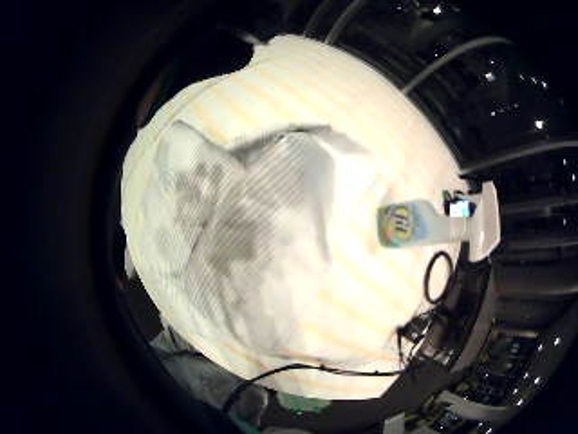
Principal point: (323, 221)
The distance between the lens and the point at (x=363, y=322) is 22 cm.
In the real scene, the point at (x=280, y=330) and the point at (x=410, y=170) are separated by 44 cm, point to point.
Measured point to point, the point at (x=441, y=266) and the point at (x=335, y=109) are 51 cm apart.
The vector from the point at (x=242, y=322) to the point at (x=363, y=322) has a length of 22 cm.
